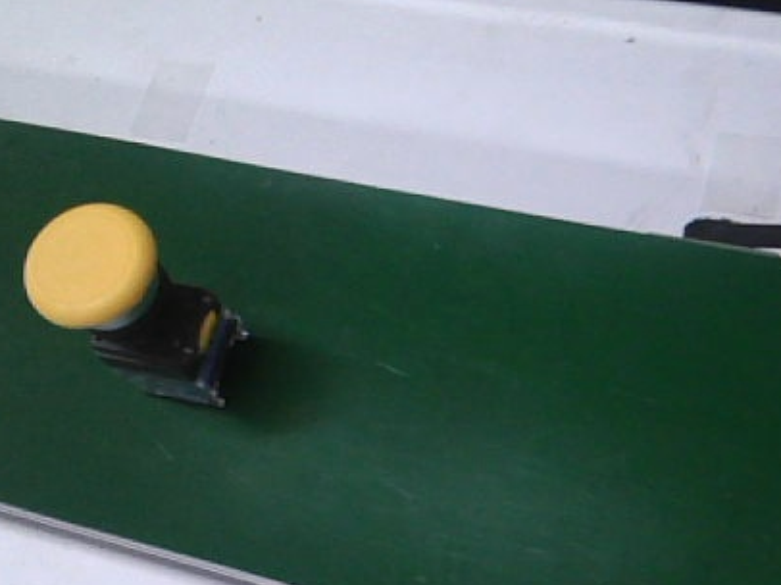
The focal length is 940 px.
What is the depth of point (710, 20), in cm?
43.9
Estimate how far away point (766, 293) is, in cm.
31.1
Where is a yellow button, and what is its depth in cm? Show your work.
Location: (93, 260)
Edge pixels: (25, 266), (156, 266)
Size in the image = 156 − 25 = 131 px
Real size ≈ 3.6 cm
Distance from the camera = focal length × real size ÷ size in the image = 940 × 3.6 ÷ 131 = 25.8 cm
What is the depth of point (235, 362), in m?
0.332
